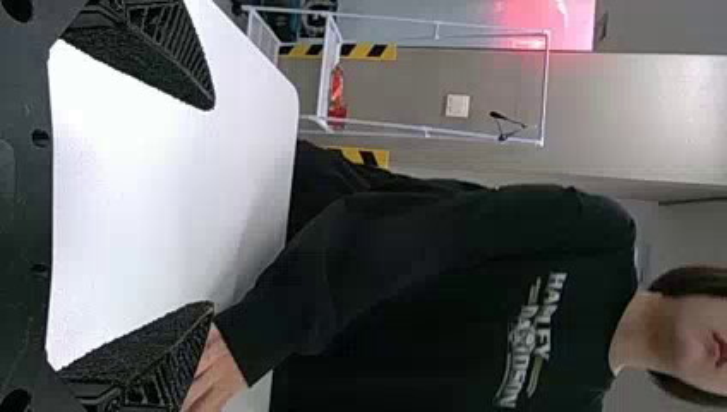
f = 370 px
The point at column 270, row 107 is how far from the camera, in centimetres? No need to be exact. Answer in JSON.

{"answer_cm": 51}

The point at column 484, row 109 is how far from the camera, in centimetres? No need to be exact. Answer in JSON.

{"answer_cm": 207}

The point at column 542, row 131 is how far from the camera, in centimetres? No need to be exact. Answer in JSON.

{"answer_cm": 182}

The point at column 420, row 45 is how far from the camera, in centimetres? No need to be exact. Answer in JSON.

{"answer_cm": 216}

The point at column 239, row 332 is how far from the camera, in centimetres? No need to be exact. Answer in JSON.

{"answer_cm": 40}

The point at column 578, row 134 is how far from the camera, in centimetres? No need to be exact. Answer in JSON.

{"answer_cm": 197}

